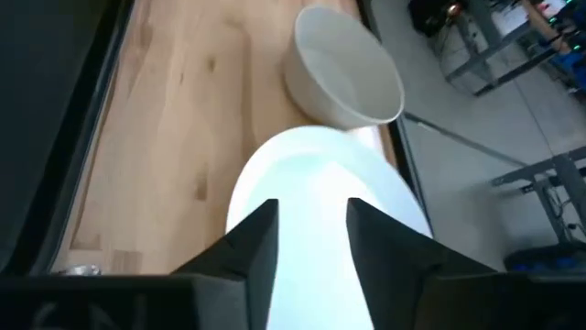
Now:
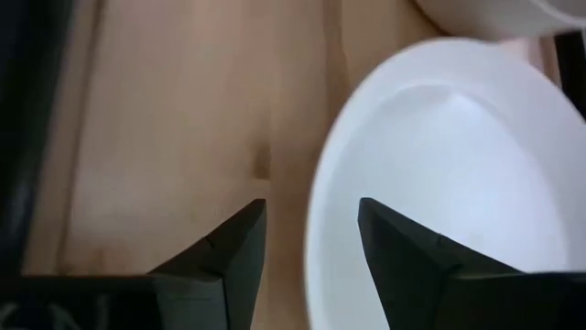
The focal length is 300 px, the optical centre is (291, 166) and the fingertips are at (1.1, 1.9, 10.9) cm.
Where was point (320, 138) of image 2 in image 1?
[237, 178]
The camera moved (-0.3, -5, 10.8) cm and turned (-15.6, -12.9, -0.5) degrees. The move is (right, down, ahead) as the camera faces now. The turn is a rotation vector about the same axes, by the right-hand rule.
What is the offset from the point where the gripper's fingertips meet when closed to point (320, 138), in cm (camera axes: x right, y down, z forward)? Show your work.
In image 1: (237, 178)
Lens distortion: small
With the camera's turn undone = (237, 178) rotated by (15.6, 12.9, 0.5) degrees = (305, 95)
Shift in y = 95 - 138 = -43 px
Pixels from centre = 95 - 166 = -71 px
Depth = (focal length * move down - pixels from centre * move ahead) / shift = (300 * (-5) - (-71) * 10.8) / (-43) = (-1500 - (-766.8)) / (-43) = -733.2 / (-43) = 17.1 cm
Right of the camera = (x - centre x) * depth / focal length = (320 - 291) * 17.1 / 300 = 1.7 cm
Down from the camera = (y - centre y) * depth / focal length = (138 - 166) * 17.1 / 300 = -1.6 cm
From the fingertips = (right, down, depth) - fingertips = (1.7, -1.6, 17.1) - (1.1, 1.9, 10.9) = (0.6, -3.5, 6.2) cm
Is that point where the fingertips would close? no
